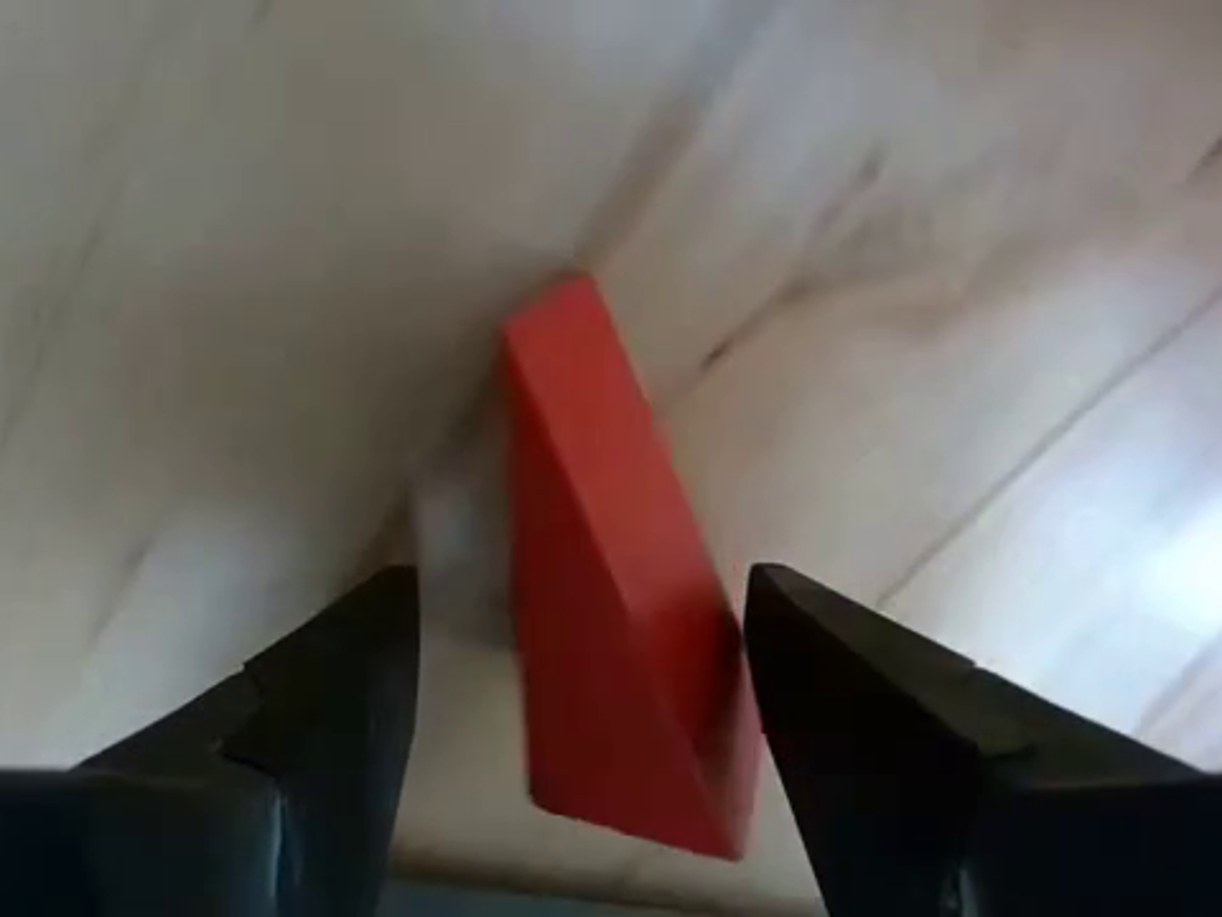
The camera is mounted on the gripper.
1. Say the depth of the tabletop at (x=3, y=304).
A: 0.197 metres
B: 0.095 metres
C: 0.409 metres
B
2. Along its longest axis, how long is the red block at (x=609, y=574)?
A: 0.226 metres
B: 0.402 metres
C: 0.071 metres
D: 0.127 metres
C
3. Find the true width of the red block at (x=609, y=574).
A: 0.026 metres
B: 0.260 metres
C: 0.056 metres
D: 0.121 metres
A
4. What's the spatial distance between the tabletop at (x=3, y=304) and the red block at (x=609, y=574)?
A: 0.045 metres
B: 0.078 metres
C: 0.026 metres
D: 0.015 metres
B
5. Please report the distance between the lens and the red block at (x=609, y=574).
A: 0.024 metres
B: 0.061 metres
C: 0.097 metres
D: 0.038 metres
C
